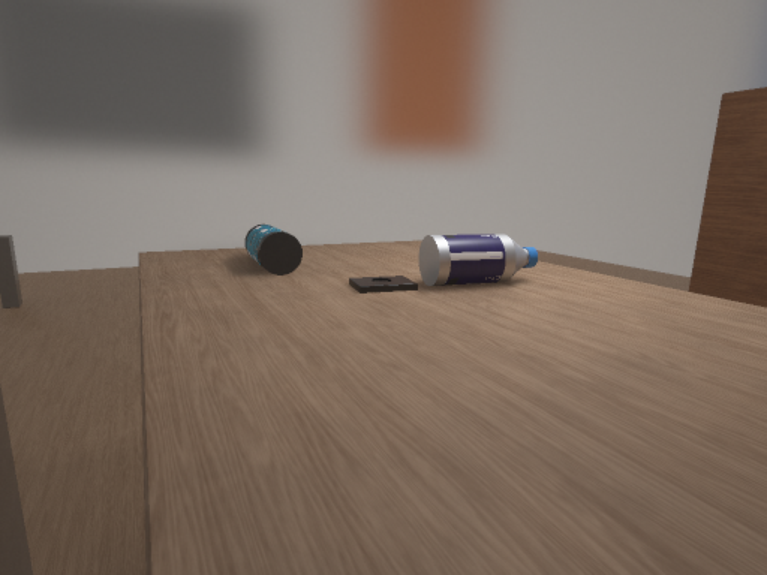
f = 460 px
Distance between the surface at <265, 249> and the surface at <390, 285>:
19.3 cm
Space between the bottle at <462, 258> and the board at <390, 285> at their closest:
2.4 cm
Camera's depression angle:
13 degrees
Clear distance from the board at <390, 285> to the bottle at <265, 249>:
9.8 cm
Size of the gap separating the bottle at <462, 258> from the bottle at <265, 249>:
16.9 cm
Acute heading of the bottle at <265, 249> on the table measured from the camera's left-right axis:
65 degrees
